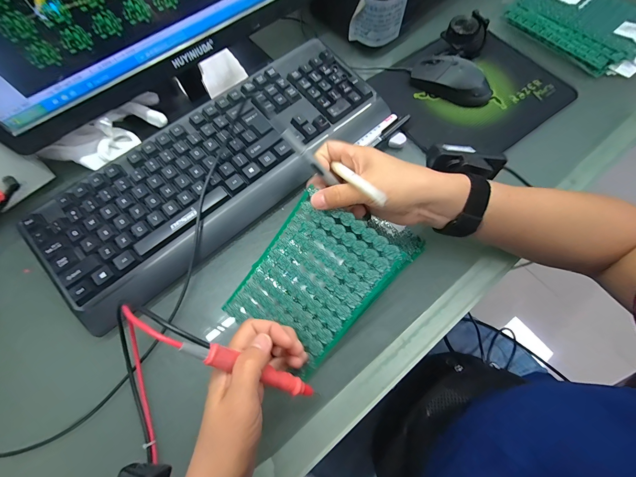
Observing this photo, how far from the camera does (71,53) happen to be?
281mm

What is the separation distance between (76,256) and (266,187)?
0.213 meters

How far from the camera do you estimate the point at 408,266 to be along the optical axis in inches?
12.37

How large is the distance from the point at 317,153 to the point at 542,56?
0.431 metres

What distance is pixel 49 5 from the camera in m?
0.252

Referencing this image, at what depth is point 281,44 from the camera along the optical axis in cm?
45.8

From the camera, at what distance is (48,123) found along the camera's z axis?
0.305m

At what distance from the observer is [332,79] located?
37.8cm

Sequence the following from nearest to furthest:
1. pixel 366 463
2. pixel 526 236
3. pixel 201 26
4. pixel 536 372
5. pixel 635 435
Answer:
pixel 635 435, pixel 526 236, pixel 201 26, pixel 366 463, pixel 536 372

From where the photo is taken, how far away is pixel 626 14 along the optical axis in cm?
43.8

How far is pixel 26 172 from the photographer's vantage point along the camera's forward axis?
33.4cm

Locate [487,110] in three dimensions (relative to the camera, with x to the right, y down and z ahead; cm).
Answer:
(24.2, -18.4, 39.9)

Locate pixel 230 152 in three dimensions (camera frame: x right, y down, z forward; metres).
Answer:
(-0.106, -0.104, 0.336)

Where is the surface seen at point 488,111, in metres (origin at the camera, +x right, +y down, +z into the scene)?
(0.244, -0.181, 0.397)

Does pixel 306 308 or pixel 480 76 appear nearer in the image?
pixel 306 308

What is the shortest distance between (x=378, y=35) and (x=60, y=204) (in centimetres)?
47.3

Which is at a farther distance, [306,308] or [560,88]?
[560,88]

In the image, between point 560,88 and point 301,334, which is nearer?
point 301,334

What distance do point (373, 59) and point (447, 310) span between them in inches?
15.78

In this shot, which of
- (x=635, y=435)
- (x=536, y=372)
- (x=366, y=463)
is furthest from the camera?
(x=536, y=372)

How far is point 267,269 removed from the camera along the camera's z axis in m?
0.295

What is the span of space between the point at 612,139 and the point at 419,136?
0.901 ft

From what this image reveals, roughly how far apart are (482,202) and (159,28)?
0.390m
